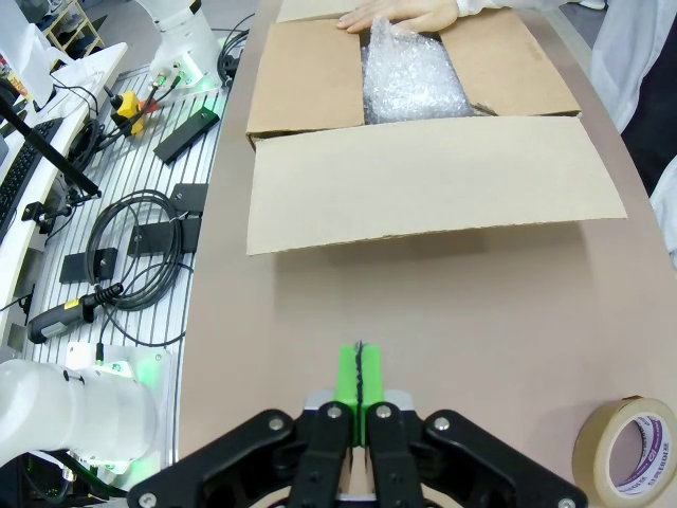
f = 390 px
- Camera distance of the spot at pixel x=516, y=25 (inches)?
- 15.1 in, roughly.
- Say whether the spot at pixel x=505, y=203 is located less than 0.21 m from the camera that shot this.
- No
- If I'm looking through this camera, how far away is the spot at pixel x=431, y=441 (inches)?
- The spot at pixel x=431, y=441 sits about 3.7 in away.
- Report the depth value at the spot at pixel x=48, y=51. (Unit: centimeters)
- Looks like 72.8 cm.
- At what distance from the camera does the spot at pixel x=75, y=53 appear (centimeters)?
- Somewhere near 191.1 cm.
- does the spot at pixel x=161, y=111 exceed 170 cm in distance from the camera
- No
